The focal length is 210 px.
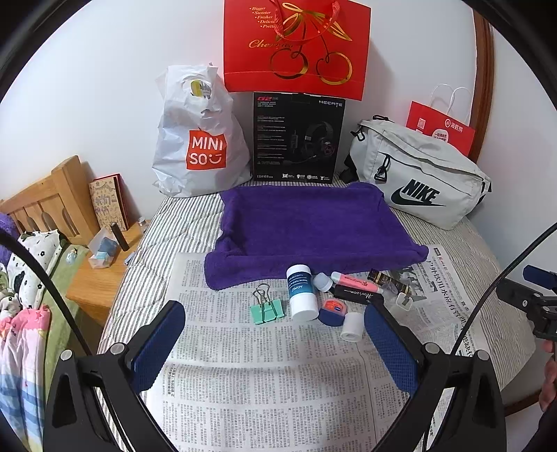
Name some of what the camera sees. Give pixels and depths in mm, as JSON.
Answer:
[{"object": "wooden nightstand", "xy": [101, 275], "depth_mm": 508}, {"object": "white-and-blue bottle", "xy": [301, 292], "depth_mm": 273}, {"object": "green binder clip", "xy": [266, 309], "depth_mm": 275}, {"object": "Miniso bag", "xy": [198, 139], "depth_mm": 385}, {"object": "white roll", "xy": [352, 326], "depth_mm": 241}, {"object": "black marker", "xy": [355, 295], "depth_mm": 294}]

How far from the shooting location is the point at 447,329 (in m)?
0.24

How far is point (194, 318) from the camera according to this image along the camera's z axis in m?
0.27

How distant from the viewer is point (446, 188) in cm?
37.8

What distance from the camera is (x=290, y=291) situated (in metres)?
0.28

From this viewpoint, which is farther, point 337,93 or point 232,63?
point 337,93

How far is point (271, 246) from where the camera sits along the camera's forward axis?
0.37 metres

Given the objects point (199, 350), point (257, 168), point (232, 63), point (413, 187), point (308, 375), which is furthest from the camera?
point (257, 168)

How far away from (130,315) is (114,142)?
59.7cm

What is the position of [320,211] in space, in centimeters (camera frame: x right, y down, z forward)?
(9.8, -6.6, 45.1)

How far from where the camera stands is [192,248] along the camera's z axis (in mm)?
371

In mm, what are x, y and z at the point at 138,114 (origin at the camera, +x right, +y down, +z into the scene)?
(-413, -385, 459)

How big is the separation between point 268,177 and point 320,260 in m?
0.31

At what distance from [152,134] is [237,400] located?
68.4cm

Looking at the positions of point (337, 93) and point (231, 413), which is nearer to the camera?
point (231, 413)

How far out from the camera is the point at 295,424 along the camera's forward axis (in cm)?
17.2

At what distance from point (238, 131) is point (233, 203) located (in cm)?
15.9

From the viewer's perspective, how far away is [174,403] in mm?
179
